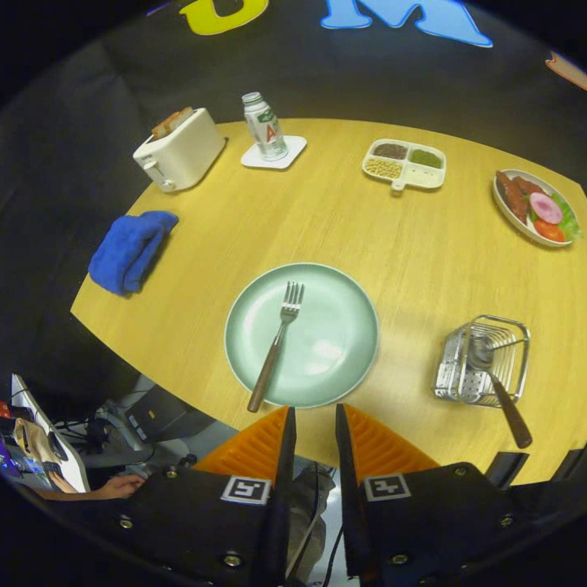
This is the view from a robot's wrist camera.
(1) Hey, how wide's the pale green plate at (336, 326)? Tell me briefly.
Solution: Approximately 20.5 cm.
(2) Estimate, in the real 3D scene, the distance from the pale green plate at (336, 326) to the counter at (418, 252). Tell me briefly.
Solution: Roughly 18.3 cm in a straight line.
